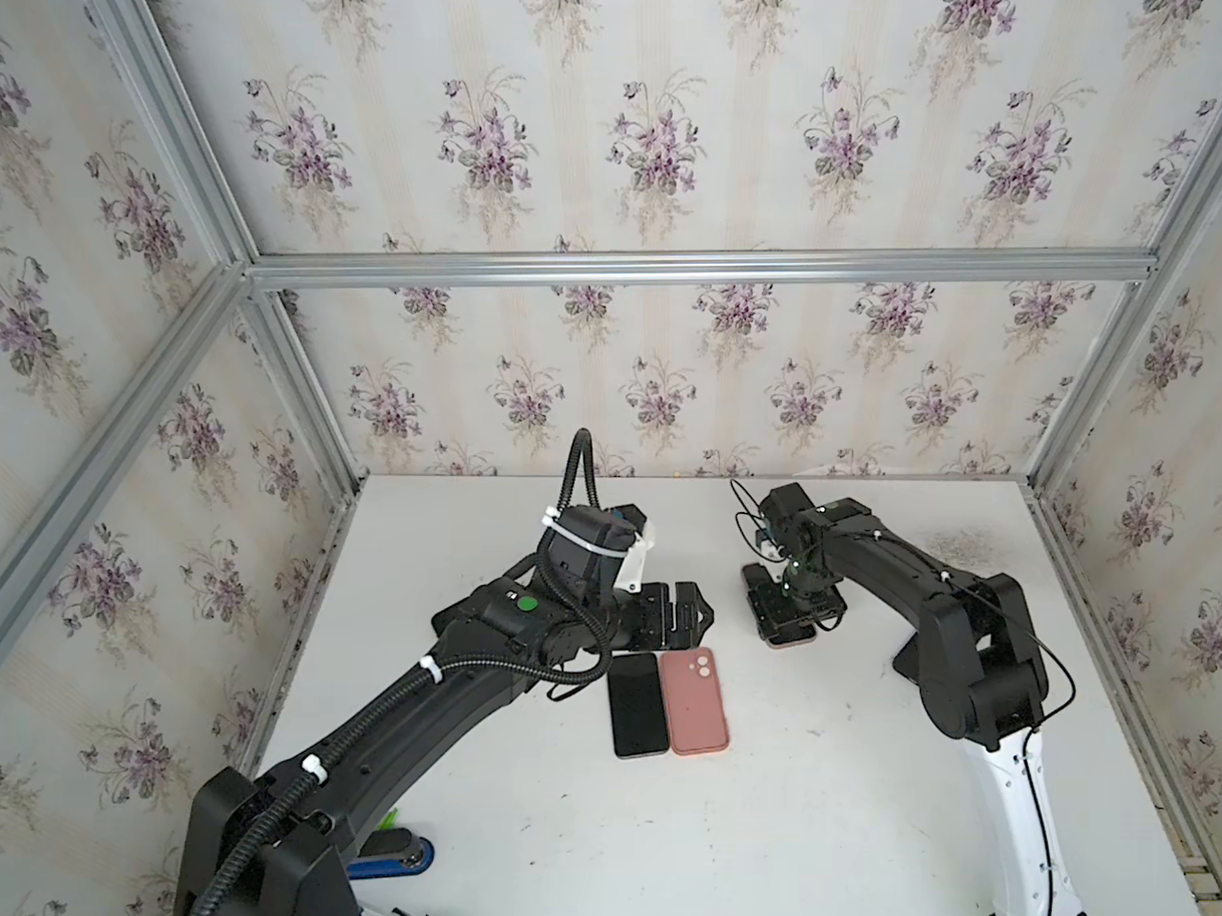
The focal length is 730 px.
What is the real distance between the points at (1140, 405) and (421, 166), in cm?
103.9
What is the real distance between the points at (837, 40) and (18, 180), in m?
0.83
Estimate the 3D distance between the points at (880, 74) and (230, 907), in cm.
101.6
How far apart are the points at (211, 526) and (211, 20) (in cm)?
57.7
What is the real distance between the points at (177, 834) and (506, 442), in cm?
69.8
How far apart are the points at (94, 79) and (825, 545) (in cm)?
87.4
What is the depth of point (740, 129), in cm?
90.5
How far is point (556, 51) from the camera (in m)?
0.85
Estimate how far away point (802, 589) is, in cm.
89.9
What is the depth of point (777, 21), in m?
0.82
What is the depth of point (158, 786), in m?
0.81
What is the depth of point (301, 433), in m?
1.13
